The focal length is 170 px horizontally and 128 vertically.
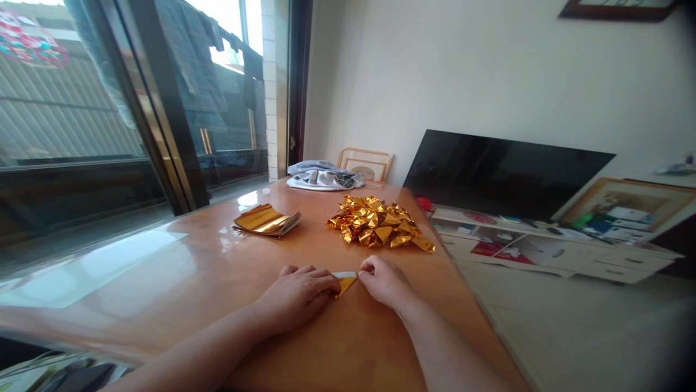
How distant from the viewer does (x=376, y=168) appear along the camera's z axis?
1.62m

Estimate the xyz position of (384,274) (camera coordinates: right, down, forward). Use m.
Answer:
(0.063, 0.176, 0.313)

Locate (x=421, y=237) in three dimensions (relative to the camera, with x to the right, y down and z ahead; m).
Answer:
(0.207, 0.141, 0.504)

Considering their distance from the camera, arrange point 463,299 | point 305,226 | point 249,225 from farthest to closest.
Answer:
point 305,226 → point 249,225 → point 463,299

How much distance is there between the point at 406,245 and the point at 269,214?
17.03 inches

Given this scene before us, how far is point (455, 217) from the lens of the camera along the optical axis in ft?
4.66

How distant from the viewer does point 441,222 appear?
1.58 meters

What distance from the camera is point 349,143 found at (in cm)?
177.2

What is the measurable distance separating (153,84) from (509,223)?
2242mm

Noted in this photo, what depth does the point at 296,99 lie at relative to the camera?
48.16 inches

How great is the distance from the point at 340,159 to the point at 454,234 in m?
1.37

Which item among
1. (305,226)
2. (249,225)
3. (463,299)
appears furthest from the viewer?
(305,226)

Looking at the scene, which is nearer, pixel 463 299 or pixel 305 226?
pixel 463 299

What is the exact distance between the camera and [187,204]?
0.77 meters

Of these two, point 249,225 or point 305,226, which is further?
point 305,226

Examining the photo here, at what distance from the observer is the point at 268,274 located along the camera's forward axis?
35.5cm

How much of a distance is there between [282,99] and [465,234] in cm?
199.9

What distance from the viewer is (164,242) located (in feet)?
1.33

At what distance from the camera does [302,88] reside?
1207mm

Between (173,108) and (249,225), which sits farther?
(173,108)

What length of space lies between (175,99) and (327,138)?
1.24m

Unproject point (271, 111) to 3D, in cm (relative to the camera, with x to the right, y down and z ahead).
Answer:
(-59.3, -90.1, 131.5)

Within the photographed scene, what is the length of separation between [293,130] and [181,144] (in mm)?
838
